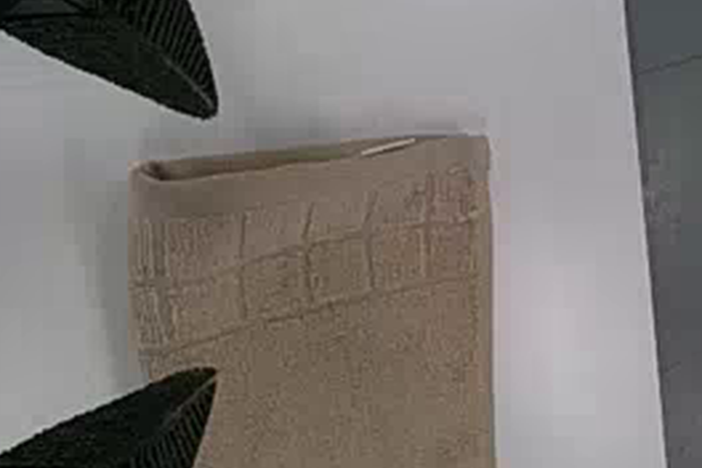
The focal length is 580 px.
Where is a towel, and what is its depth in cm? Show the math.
Pixel: (312, 251)
Opposite edges: (142, 356), (491, 349)
Size in the image = sqrt((491 - 142)^2 + (356 - 349)^2) = 349 px
Physical size: about 17.4 cm
Depth = focal length * physical size / size in the image = 580 * 17.4 / 349 = 28.9 cm
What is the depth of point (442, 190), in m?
0.28
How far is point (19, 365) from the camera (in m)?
0.22
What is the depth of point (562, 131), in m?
0.32
